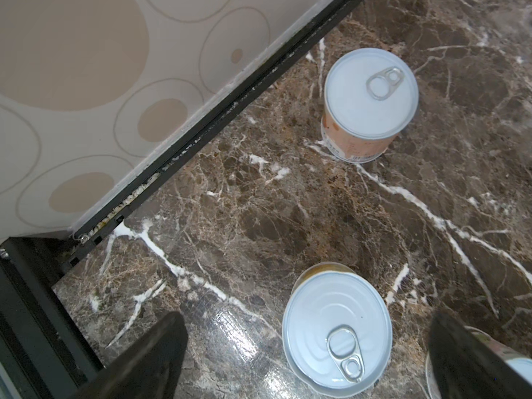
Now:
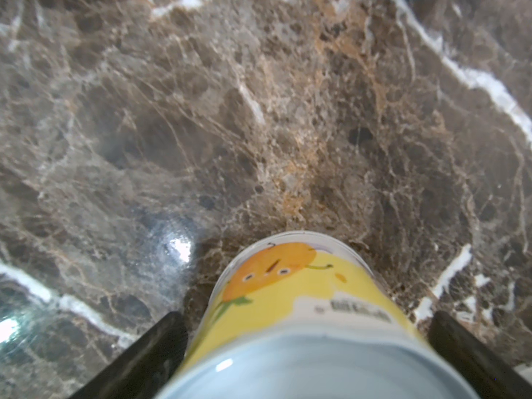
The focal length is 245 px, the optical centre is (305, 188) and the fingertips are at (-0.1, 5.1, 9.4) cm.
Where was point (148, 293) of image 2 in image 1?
[264, 294]
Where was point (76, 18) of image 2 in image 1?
[240, 187]
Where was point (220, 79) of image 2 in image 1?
[291, 202]
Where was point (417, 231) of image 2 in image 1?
[380, 259]
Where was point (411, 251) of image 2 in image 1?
[379, 268]
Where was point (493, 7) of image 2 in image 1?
[397, 161]
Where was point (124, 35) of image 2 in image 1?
[256, 191]
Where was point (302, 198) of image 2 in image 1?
[326, 247]
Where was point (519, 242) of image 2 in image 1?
[432, 261]
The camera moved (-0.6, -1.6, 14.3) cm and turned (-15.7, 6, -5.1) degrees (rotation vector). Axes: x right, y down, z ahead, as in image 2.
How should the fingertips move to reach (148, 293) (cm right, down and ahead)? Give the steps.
In image 1: (264, 294)
Lens distortion: small
With the camera's turn undone = (264, 294) rotated by (15.7, -6, 5.1) degrees = (235, 218)
Shift in x = 235 - 148 = 87 px
Pixels from centre = 235 - 305 = -70 px
Depth = (focal length * move right - pixels from centre * move ahead) / shift = (245 * (-0.6) - (-70) * 14.3) / 87 = (-147 - (-1001)) / 87 = 854 / 87 = 9.8 cm
Right of the camera ≈ -6.3 cm
Down from the camera ≈ 3.9 cm
From the fingertips = (right, down, depth) - fingertips = (-6.3, 3.9, 9.8) - (-0.1, 5.1, 9.4) = (-6.2, -1.2, 0.4) cm
Between the fingers? no
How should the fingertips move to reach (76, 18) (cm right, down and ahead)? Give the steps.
In image 1: (240, 187)
Lens distortion: small
With the camera's turn undone = (240, 187) rotated by (15.7, -6, 5.1) degrees = (211, 109)
Shift in x = 211 - 76 = 135 px
Pixels from centre = 211 - 305 = -94 px
Depth = (focal length * move right - pixels from centre * move ahead) / shift = (245 * (-0.6) - (-94) * 14.3) / 135 = (-147 - (-1344.2)) / 135 = 1197.2 / 135 = 8.9 cm
Right of the camera ≈ -8.3 cm
Down from the camera ≈ -5.8 cm
From the fingertips = (right, down, depth) - fingertips = (-8.3, -5.8, 8.9) - (-0.1, 5.1, 9.4) = (-8.2, -10.9, -0.5) cm
Between the fingers? no
